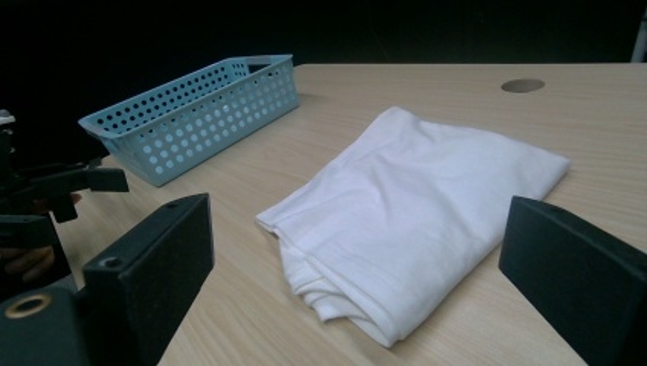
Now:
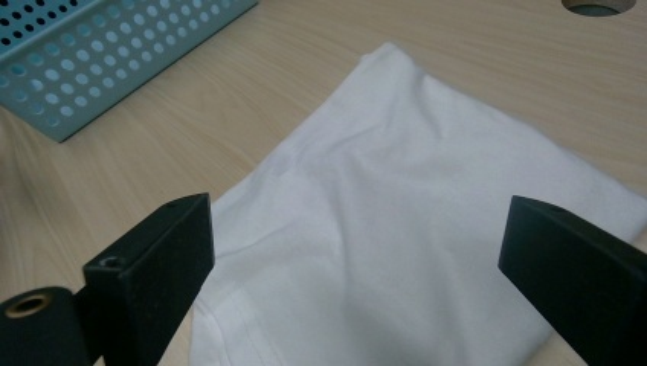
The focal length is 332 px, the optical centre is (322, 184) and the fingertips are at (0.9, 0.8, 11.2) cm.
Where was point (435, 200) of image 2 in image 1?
[437, 169]
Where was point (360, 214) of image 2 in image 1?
[391, 179]
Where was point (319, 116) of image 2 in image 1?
[355, 145]
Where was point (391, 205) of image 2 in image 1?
[409, 174]
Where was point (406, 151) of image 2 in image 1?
[414, 150]
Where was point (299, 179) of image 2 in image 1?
[346, 173]
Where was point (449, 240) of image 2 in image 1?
[449, 184]
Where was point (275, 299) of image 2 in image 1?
[338, 228]
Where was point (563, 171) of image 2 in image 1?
[510, 146]
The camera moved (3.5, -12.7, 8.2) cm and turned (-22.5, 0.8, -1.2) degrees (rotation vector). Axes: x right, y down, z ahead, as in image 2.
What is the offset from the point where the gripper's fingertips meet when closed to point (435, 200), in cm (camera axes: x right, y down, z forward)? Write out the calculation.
Same point in image 1: (437, 169)
Lens distortion: small
With the camera's turn undone = (437, 169) rotated by (22.5, -0.8, 1.2) degrees = (445, 32)
Shift in y = 32 − 200 = -168 px
Pixels from centre = 32 − 184 = -152 px
Depth = (focal length × move down − pixels from centre × move ahead) / shift = (332 × (-12.7) − (-152) × 8.2) / (-168) = (-4216.4 − (-1246.4)) / (-168) = -2970 / (-168) = 17.7 cm
Right of the camera = (x − centre x) × depth / focal length = (435 − 322) × 17.7 / 332 = 6.0 cm
Down from the camera = (y − centre y) × depth / focal length = (200 − 184) × 17.7 / 332 = 0.9 cm
From the fingertips = (right, down, depth) − fingertips = (6.0, 0.9, 17.7) − (0.9, 0.8, 11.2) = (5.1, 0.1, 6.5) cm
Is that point where the fingertips would close? no
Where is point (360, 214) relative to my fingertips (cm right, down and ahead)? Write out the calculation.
Same point in image 1: (391, 179)
Lens distortion: small
With the camera's turn undone = (391, 179) rotated by (22.5, -0.8, 1.2) degrees = (394, 42)
Shift in y = 42 − 214 = -172 px
Pixels from centre = 42 − 184 = -142 px
Depth = (focal length × move down − pixels from centre × move ahead) / shift = (332 × (-12.7) − (-142) × 8.2) / (-172) = (-4216.4 − (-1164.4)) / (-172) = -3052 / (-172) = 17.7 cm
Right of the camera = (x − centre x) × depth / focal length = (360 − 322) × 17.7 / 332 = 2.0 cm
Down from the camera = (y − centre y) × depth / focal length = (214 − 184) × 17.7 / 332 = 1.6 cm
From the fingertips = (right, down, depth) − fingertips = (2.0, 1.6, 17.7) − (0.9, 0.8, 11.2) = (1.1, 0.8, 6.5) cm
Is that point where the fingertips would close? no
